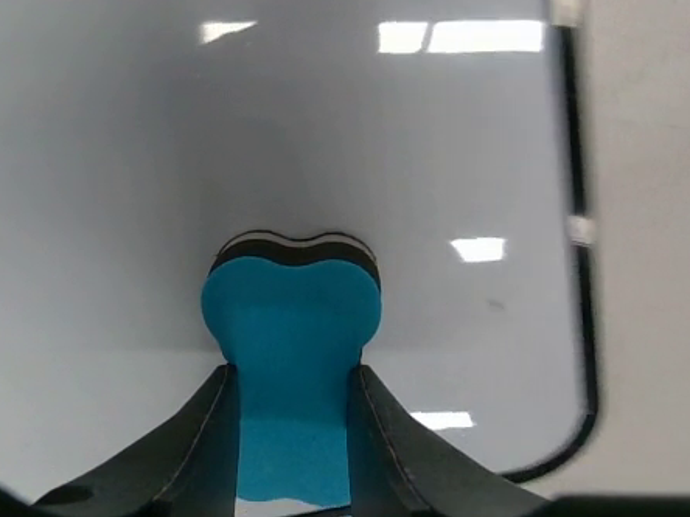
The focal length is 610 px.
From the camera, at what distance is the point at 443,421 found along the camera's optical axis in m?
0.178

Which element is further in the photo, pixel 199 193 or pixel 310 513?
pixel 310 513

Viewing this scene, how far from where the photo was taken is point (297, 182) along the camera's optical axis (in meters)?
0.147

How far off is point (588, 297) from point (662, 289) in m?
0.019

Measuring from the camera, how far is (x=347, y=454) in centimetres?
13.9

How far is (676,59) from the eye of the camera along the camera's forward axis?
0.141 metres

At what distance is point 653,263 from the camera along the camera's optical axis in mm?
161

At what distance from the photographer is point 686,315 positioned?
0.168m

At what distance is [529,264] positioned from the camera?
0.523ft

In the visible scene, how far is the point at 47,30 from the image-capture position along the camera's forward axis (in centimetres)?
13.0

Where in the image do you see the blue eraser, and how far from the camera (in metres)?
[289, 348], 0.141 metres

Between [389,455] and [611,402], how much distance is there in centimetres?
11.5

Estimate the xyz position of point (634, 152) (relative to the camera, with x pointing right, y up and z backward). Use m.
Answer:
(0.068, 0.024, -0.149)

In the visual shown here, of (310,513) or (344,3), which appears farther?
(310,513)

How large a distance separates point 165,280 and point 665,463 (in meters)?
0.161

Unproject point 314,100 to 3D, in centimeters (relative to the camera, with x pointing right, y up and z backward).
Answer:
(-0.7, 3.5, -14.0)

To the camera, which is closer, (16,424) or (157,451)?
(157,451)
